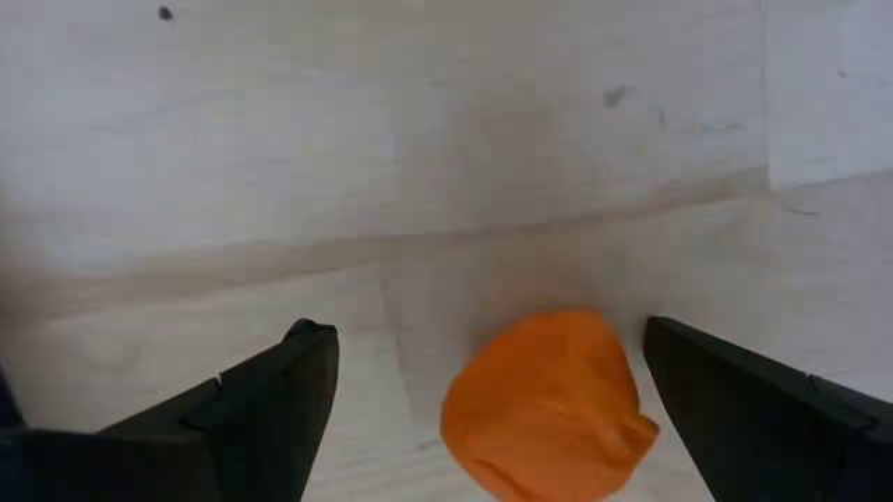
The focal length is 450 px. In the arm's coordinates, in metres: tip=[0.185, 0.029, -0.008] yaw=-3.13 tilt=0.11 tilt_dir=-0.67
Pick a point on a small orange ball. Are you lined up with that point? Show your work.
Small orange ball: at (549, 405)
Spot straight below the gripper: (491, 334)
Error right in the image ≈ 0.011 m
Error up in the image ≈ -0.004 m
Image right, in the arm's axes = (cos(yaw), sin(yaw)) = (cos(-3.13), sin(-3.13)) = (-1.000, -0.012)
Image up, in the arm's axes = (-sin(yaw), cos(yaw)) = (0.012, -1.000)
Move = error right · image right + error up · image up = 0.011 · (-1.000, -0.012) + (-0.004) · (0.012, -1.000) = (-0.011, 0.004) m
New position = tip + move = (0.185, 0.029) + (-0.011, 0.004) = (0.174, 0.033) m
Length of the move = √((-0.011)² + 0.004²) = 0.012 m
Lined up (within 0.02 m)? 0.012 < 0.02, so yes
